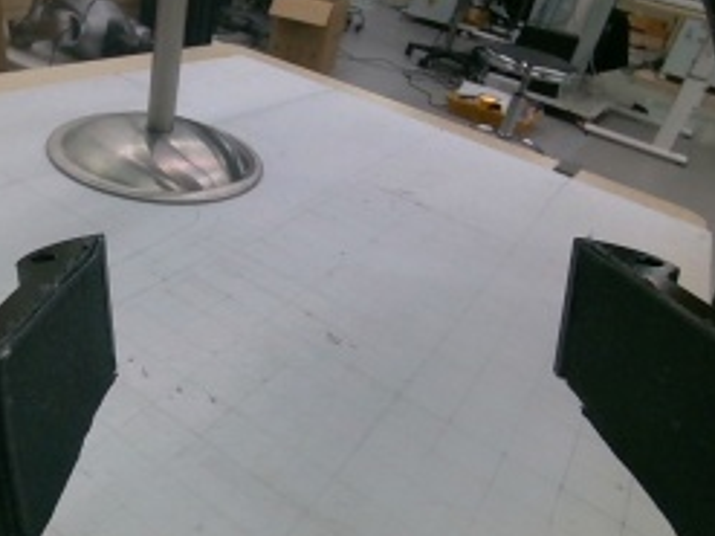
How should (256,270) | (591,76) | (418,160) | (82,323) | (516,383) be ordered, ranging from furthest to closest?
(591,76) > (418,160) > (256,270) > (516,383) > (82,323)

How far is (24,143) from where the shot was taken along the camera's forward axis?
392 millimetres

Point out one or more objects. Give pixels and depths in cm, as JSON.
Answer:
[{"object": "white gridded mat", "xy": [357, 331], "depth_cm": 31.3}]

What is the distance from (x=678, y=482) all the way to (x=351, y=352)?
0.221 m

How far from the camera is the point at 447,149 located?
1.922ft

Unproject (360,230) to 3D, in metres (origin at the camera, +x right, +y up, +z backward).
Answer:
(0.000, 0.024, -0.406)

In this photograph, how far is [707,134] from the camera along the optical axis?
3736 millimetres

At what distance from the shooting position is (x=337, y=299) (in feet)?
1.091

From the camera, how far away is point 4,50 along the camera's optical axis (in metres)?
2.001

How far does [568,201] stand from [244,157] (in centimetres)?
27.3

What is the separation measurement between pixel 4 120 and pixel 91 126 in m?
0.061

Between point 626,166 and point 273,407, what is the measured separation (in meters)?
2.891

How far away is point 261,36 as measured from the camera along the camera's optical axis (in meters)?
3.304

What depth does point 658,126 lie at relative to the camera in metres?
3.540

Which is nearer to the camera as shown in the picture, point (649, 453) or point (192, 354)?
point (649, 453)

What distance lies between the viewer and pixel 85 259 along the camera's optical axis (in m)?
0.085

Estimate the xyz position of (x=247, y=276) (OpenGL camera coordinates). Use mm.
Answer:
(-59, -5, -328)

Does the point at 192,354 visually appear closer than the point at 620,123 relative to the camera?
Yes
